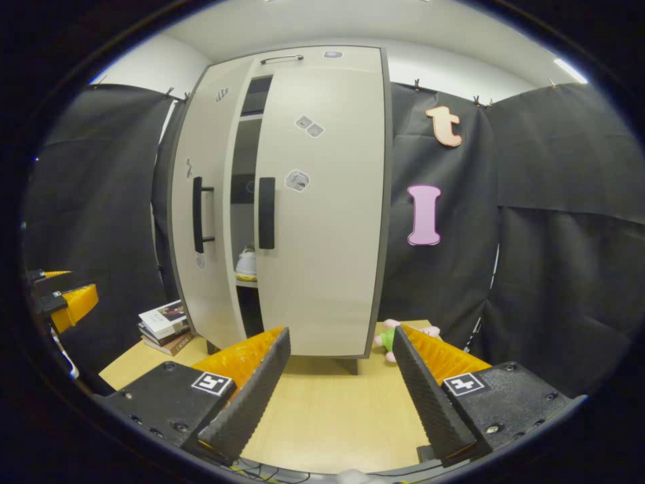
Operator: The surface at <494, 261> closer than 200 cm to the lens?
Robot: Yes.
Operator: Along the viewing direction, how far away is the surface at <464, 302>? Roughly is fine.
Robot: It's roughly 95 cm from the lens.
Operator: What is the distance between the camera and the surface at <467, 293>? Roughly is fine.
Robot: Around 94 cm.
